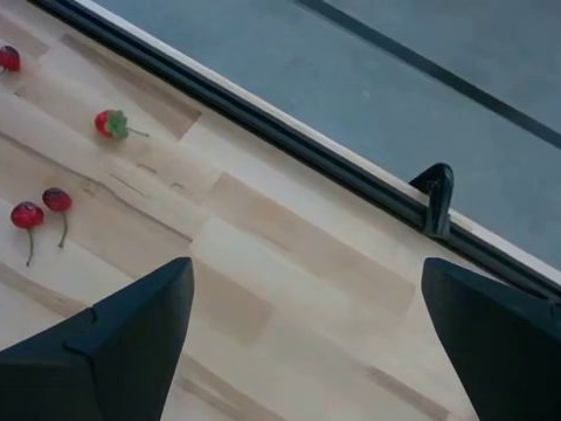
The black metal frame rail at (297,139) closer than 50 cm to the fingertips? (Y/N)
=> Y.
